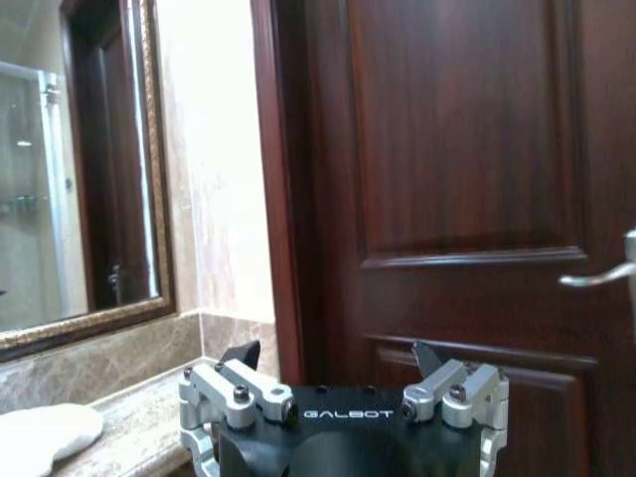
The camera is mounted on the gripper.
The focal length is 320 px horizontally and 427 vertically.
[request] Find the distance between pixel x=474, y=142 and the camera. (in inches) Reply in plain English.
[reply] 25 inches.
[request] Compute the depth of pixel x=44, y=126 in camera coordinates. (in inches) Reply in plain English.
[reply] Its depth is about 81 inches.
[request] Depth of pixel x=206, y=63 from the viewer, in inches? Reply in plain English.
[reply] Close to 40 inches.
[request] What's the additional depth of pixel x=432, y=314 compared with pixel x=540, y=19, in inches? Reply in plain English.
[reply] Roughly 6 inches.
